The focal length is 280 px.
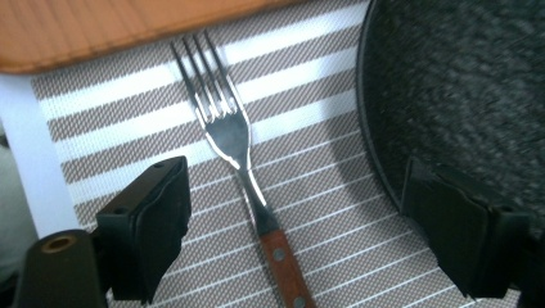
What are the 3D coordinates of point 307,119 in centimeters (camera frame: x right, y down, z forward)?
(2.0, -1.9, 15.4)

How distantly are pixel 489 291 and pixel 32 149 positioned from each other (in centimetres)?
19.3

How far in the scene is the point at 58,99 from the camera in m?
0.14

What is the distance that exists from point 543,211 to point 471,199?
0.430ft

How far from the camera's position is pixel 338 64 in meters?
0.16

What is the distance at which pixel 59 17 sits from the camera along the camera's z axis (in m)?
0.14

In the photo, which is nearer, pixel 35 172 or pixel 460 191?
pixel 460 191

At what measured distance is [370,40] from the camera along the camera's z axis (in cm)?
13.5

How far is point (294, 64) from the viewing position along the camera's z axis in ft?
0.51

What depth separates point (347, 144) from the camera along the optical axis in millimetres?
156

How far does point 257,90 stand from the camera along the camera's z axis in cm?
15.2

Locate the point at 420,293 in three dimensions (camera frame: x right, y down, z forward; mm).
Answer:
(85, 80, 158)

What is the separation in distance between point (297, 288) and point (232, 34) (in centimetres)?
13.9

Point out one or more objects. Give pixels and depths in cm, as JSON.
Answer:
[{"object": "riveted wooden handle", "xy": [287, 273], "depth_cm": 14.3}]

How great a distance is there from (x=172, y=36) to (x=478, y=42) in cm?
16.7

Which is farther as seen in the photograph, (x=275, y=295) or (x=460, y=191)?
(x=275, y=295)

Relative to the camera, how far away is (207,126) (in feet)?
0.49
